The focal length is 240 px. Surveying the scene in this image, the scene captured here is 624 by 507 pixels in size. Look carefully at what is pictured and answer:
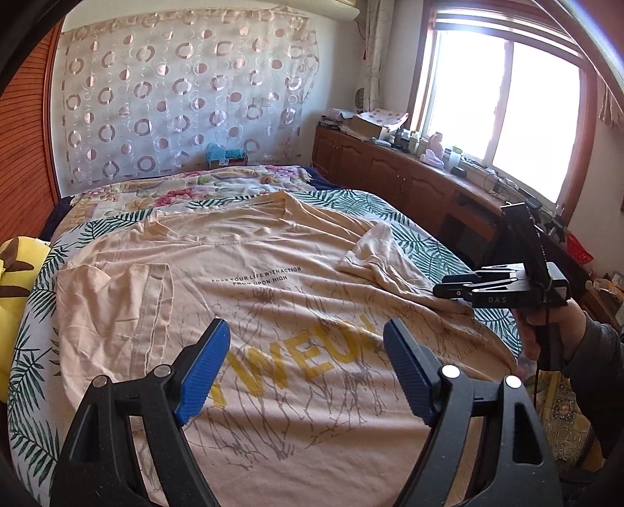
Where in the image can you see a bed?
(410, 218)

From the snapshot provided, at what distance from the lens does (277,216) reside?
375 mm

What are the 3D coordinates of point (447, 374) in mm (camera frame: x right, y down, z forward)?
(49, 38, 66)

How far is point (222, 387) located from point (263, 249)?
18.1cm

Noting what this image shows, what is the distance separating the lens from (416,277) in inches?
11.93

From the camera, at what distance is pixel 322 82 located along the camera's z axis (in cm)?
175.3

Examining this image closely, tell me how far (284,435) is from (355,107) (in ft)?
8.454

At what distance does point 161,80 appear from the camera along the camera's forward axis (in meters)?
1.148

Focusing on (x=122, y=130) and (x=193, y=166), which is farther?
(x=193, y=166)

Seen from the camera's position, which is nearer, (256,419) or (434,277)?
(256,419)

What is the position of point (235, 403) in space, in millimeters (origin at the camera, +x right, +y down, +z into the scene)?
(-52, 105, 153)

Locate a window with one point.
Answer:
(503,113)

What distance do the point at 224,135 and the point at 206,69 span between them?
60.4 centimetres

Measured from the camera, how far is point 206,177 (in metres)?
1.129

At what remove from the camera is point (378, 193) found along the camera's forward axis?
1.624m

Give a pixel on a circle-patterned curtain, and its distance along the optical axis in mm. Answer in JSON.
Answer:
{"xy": [176, 101], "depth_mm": 1322}

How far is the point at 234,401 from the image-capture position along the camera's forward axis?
15.5 cm

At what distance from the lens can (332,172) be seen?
78.71 inches

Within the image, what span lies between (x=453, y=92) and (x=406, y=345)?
2089mm

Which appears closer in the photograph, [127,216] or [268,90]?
[127,216]
